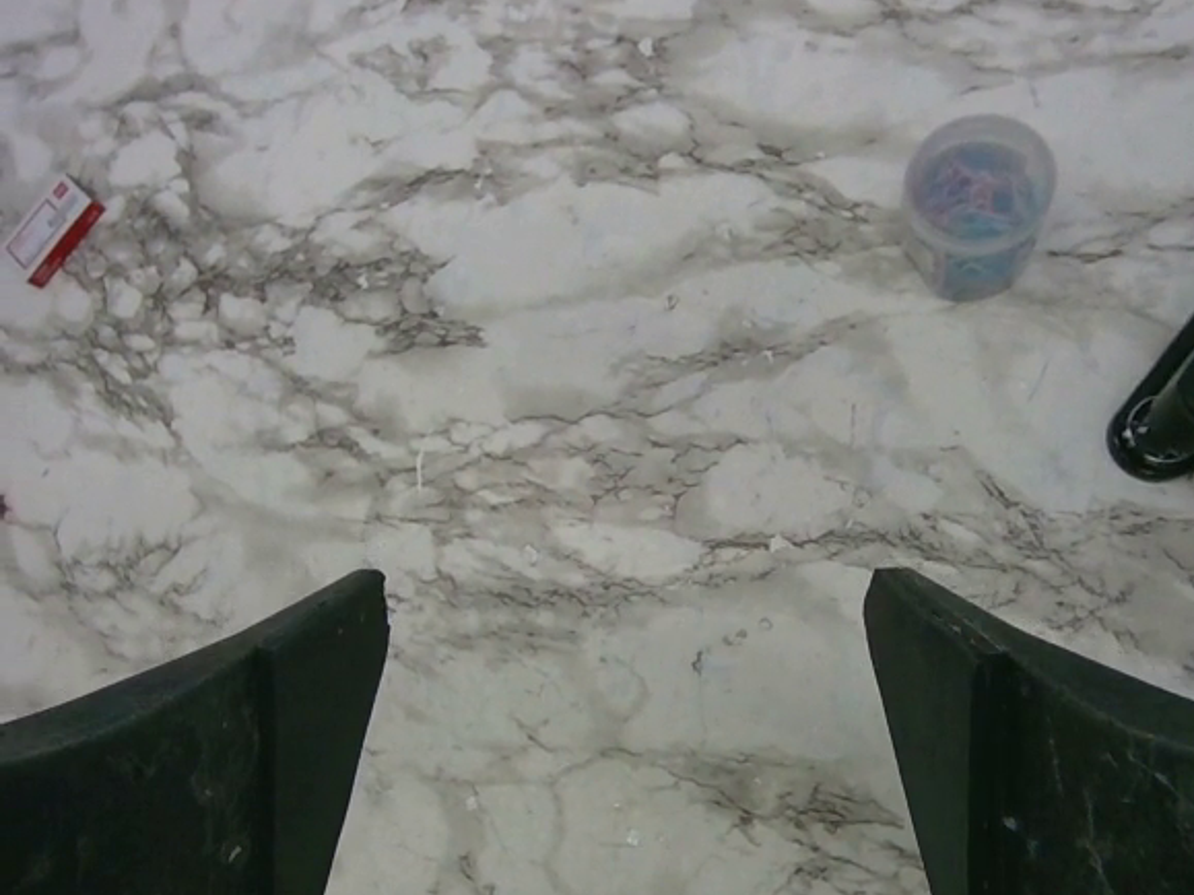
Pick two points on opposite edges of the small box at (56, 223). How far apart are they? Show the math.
Actual size ≈ 6.6 cm
Opposite edges: (19, 269), (83, 191)
Apparent size = sqrt((83 - 19)^2 + (269 - 191)^2) = 101 px
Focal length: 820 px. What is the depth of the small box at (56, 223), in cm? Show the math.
Distance from the camera = focal length * actual size / apparent size = 820 * 6.6 / 101 = 53.6 cm
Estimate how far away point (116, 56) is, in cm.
55.0
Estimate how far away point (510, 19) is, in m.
0.470
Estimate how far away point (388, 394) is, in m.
0.445
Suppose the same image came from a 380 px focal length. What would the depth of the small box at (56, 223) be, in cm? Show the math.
Distance from the camera = focal length * actual size / apparent size = 380 * 6.6 / 101 = 24.8 cm
